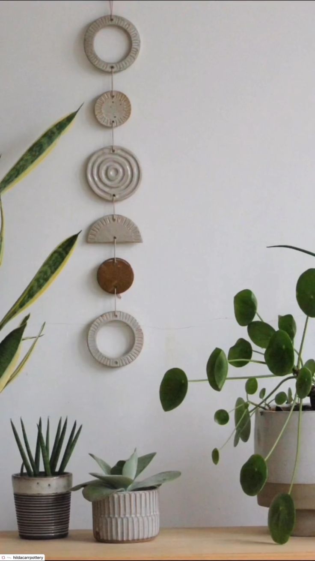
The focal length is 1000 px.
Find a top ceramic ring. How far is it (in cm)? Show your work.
Pixel: (117, 24)
Endpoints: (101, 17), (123, 69)
Apparent span = sqrt((123 - 101)^2 + (69 - 17)^2) = 56 px
Actual span ≈ 8.6 cm
Depth = focal length * actual span / apparent span = 1000 * 8.6 / 56 = 153.6 cm
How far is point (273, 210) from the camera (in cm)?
150.8
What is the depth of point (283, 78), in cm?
152.6
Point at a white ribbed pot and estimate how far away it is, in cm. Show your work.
Pixel: (126, 517)
Endpoints: (93, 525), (158, 509)
Apparent span = sqrt((158 - 93)^2 + (525 - 509)^2) = 67 px
Actual span ≈ 8.6 cm
Depth = focal length * actual span / apparent span = 1000 * 8.6 / 67 = 128.4 cm
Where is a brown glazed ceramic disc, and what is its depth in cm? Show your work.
Pixel: (115, 275)
Endpoints: (97, 275), (133, 276)
Apparent span = sqrt((133 - 97)^2 + (276 - 275)^2) = 36 px
Actual span ≈ 5.2 cm
Depth = focal length * actual span / apparent span = 1000 * 5.2 / 36 = 144.4 cm
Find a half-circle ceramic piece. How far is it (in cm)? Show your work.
Pixel: (114, 230)
Endpoints: (89, 230), (139, 230)
Apparent span = 139 - 89 = 50 px
Actual span ≈ 7.4 cm
Depth = focal length * actual span / apparent span = 1000 * 7.4 / 50 = 148.0 cm
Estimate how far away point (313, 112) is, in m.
1.523
